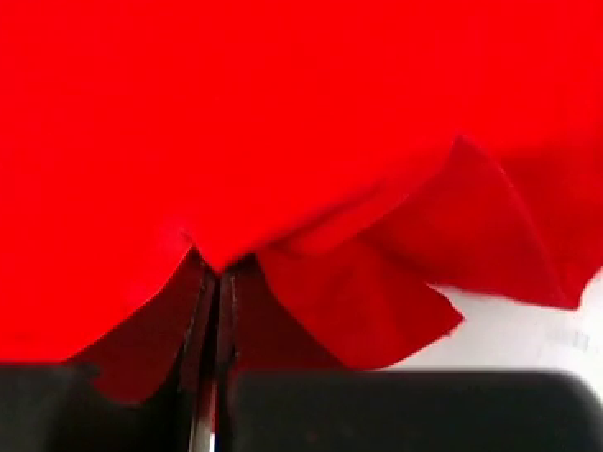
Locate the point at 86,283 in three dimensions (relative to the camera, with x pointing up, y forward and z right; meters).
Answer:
(-0.024, 0.261, -0.089)

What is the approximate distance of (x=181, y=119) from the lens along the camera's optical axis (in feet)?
0.807

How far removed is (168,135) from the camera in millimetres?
247

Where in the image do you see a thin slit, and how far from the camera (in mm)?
(214,281), 115 mm

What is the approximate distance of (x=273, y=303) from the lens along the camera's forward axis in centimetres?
10.5

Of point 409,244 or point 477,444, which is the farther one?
point 409,244

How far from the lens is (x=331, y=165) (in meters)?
0.240

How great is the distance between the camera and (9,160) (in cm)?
25.2

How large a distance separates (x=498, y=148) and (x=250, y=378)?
0.210 meters

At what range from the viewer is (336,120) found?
24.1cm

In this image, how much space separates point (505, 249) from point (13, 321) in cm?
19.8

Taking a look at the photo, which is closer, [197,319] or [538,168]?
[197,319]

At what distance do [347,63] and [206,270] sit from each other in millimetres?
141

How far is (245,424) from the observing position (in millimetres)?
33

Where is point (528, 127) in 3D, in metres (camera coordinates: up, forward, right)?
(0.035, 0.229, 0.079)

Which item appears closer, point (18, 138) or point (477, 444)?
point (477, 444)

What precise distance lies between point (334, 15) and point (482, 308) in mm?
128

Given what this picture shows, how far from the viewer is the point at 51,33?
242mm
